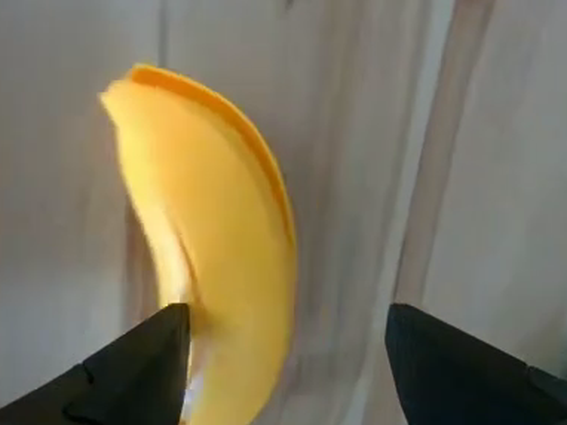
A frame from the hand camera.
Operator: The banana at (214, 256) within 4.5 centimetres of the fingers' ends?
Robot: yes
